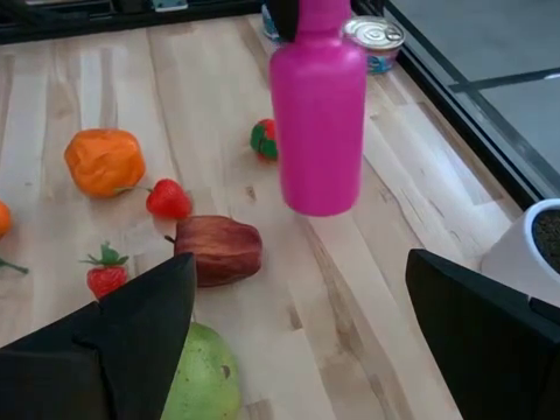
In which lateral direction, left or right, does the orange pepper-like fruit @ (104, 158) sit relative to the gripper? My answer: left.
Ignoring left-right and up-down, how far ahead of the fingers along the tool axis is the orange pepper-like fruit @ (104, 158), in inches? Around 10.1 inches to go.
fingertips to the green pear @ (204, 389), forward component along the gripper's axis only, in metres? 0.084 metres more.
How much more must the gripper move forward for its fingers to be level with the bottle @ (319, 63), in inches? Approx. 6.8 inches.
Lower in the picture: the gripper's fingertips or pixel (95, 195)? In the picture, the gripper's fingertips appear lower than pixel (95, 195).
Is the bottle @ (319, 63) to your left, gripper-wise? No
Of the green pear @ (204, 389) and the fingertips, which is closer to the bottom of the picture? The green pear @ (204, 389) is closer to the bottom edge than the fingertips.
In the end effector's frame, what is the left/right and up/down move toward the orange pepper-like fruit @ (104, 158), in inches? The gripper should go 6.8 inches left and 1.0 inches down.
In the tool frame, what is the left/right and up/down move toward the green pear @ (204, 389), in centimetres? The alignment correction needed for the green pear @ (204, 389) in the end effector's frame is 5.4 centimetres left and 13.2 centimetres down.
